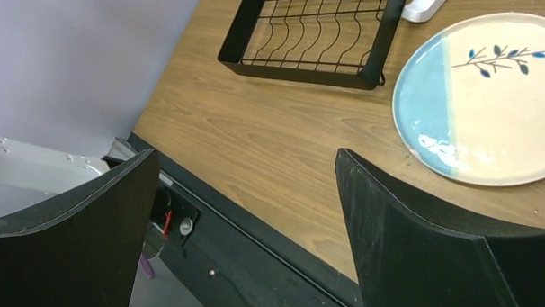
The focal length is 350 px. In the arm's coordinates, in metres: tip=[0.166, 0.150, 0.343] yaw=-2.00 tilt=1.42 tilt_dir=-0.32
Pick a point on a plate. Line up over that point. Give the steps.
Plate: at (469, 94)
Where the gripper would land: (436, 245)
Error right in the image ≈ 0.077 m
Error up in the image ≈ 0.158 m
Image right, in the arm's axes = (cos(yaw), sin(yaw)) = (cos(-2.00), sin(-2.00)) = (-0.416, -0.909)
Image up, in the arm's axes = (-sin(yaw), cos(yaw)) = (0.909, -0.416)
Move = error right * image right + error up * image up = 0.077 * (-0.416, -0.909) + 0.158 * (0.909, -0.416) = (0.112, -0.136) m
New position = tip + move = (0.166, 0.150) + (0.112, -0.136) = (0.278, 0.014) m
Length of the move = sqrt(0.112^2 + (-0.136)^2) = 0.176 m
Lined up to begin with (within 0.02 m)? 0.176 >= 0.02, so no
